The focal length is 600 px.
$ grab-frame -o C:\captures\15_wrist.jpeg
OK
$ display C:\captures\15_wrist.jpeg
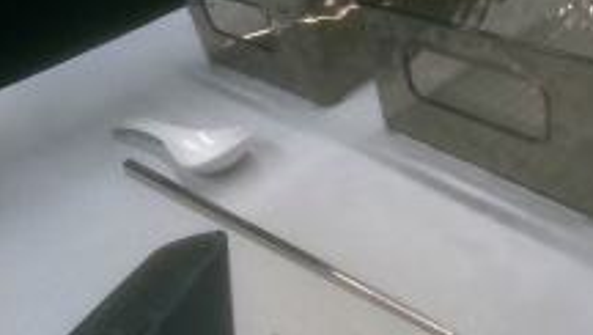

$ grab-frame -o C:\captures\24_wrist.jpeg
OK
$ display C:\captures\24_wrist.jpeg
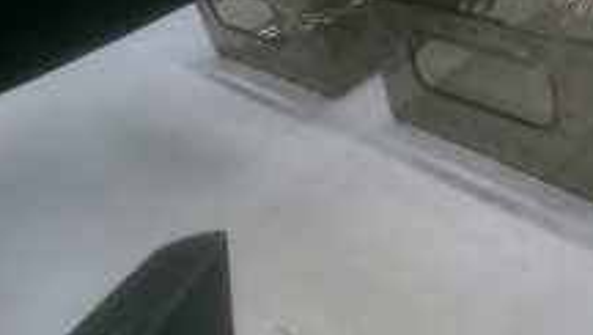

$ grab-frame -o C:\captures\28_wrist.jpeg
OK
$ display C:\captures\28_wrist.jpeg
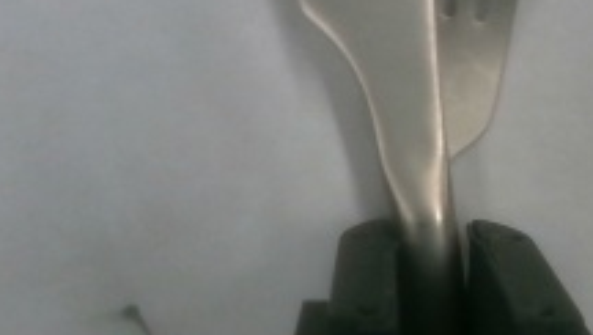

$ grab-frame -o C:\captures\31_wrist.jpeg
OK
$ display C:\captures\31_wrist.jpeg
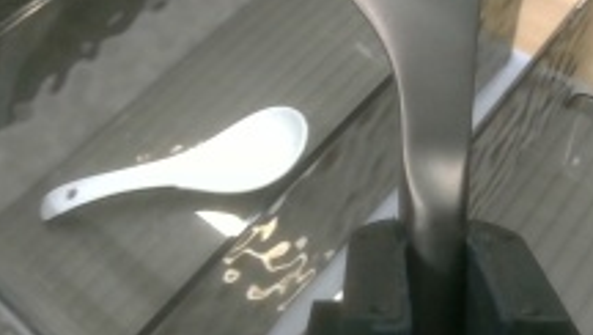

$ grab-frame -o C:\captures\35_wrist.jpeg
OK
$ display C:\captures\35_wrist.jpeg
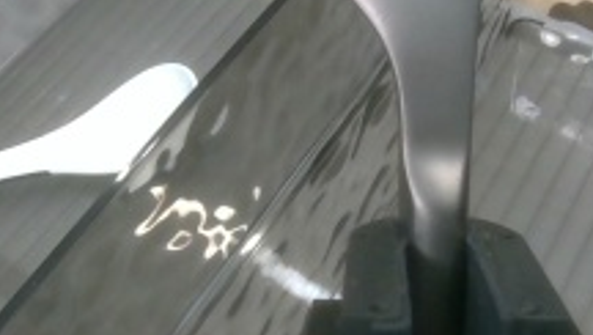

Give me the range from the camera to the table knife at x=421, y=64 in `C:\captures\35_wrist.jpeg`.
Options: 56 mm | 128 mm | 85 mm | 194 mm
85 mm
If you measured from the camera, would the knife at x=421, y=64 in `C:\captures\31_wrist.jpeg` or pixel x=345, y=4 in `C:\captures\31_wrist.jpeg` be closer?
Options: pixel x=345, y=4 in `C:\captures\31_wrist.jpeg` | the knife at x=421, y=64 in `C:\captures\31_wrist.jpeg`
the knife at x=421, y=64 in `C:\captures\31_wrist.jpeg`
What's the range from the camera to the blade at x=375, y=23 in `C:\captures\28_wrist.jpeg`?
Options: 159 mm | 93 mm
93 mm
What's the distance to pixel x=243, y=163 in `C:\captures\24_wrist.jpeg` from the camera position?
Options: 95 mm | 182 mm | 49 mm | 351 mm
351 mm
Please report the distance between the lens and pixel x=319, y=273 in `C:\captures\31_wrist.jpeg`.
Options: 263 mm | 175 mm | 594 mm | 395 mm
263 mm
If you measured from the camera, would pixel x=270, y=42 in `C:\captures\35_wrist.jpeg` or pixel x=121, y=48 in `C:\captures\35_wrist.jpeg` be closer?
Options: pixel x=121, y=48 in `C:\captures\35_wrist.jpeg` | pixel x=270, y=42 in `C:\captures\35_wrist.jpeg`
pixel x=270, y=42 in `C:\captures\35_wrist.jpeg`
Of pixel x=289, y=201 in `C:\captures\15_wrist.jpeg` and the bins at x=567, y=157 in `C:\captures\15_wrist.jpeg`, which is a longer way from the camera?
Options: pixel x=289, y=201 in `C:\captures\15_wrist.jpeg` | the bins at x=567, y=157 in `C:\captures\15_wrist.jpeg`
pixel x=289, y=201 in `C:\captures\15_wrist.jpeg`
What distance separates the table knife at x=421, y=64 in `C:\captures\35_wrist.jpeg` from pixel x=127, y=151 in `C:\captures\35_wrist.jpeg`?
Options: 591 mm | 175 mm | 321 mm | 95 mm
175 mm
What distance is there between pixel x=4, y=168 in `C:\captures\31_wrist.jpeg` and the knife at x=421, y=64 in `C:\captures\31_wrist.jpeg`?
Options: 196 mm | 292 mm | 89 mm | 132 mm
292 mm
